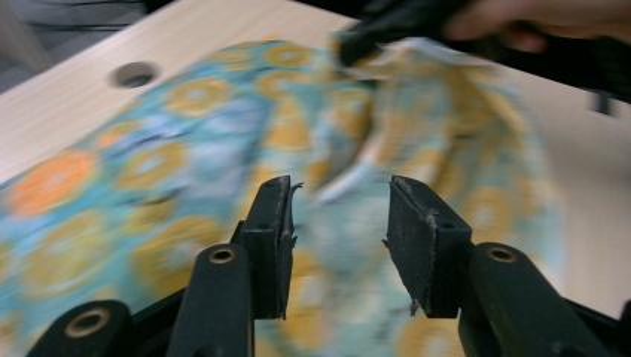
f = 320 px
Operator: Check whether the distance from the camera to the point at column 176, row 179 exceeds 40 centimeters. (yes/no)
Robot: No
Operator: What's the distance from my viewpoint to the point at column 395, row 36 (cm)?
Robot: Roughly 25.2 centimeters
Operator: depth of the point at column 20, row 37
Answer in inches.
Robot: Roughly 48.0 inches
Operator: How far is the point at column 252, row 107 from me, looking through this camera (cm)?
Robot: Roughly 24.7 centimeters
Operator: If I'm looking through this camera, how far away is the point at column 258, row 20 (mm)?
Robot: Roughly 458 millimeters
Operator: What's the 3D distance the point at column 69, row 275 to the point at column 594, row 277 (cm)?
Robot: Roughly 34.6 centimeters
